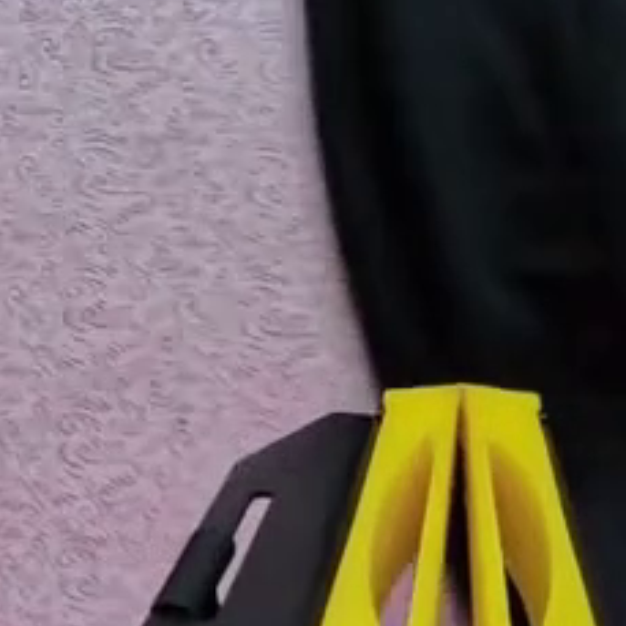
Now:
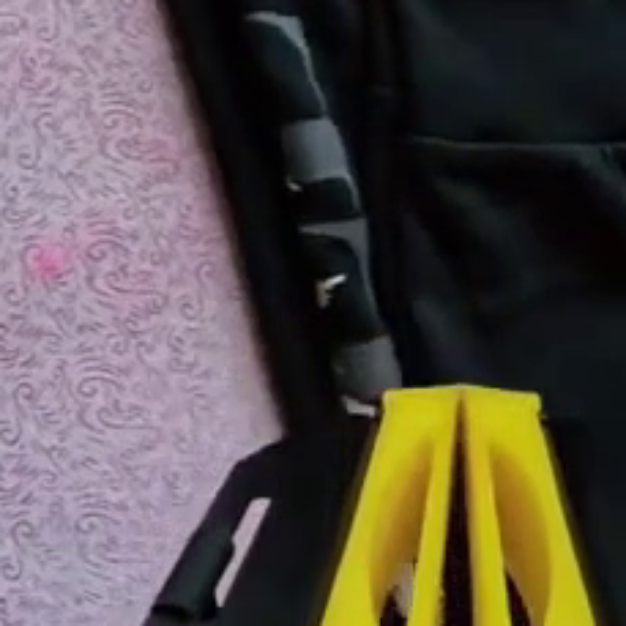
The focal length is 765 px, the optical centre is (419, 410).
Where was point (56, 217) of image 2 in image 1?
out of view
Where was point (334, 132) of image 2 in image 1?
out of view
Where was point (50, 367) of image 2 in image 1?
out of view
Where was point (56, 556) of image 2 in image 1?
out of view
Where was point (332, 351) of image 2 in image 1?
out of view
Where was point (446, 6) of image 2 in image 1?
out of view
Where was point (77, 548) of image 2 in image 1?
out of view
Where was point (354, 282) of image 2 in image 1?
out of view
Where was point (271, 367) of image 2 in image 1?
out of view
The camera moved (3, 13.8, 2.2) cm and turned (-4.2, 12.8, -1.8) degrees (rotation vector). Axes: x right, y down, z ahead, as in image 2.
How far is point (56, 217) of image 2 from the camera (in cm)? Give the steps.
Match in image 1: out of view, so can't triangulate
Estimated depth ≈ 18.3 cm
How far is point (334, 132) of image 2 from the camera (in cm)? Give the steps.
Match in image 1: out of view, so can't triangulate
Estimated depth ≈ 19.0 cm
